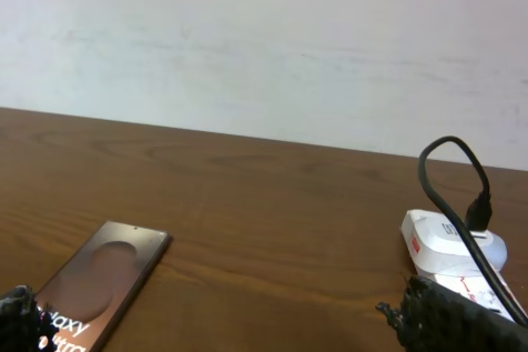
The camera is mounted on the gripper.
How far off is the phone from the hand's fingertips, in metres?
Answer: Around 0.25 m.
